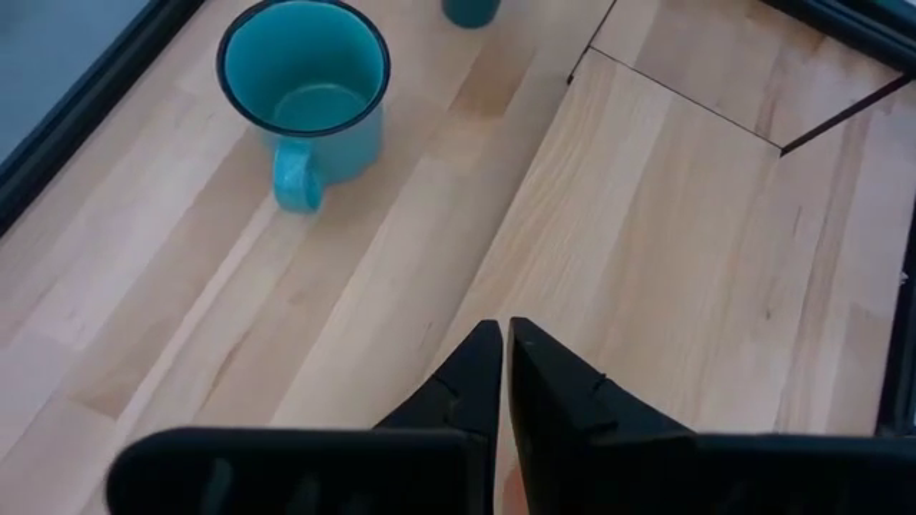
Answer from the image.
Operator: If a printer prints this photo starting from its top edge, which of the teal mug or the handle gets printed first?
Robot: The teal mug.
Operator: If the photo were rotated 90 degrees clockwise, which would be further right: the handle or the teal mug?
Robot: The teal mug.
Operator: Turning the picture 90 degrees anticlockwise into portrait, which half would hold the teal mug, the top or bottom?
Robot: Bottom.
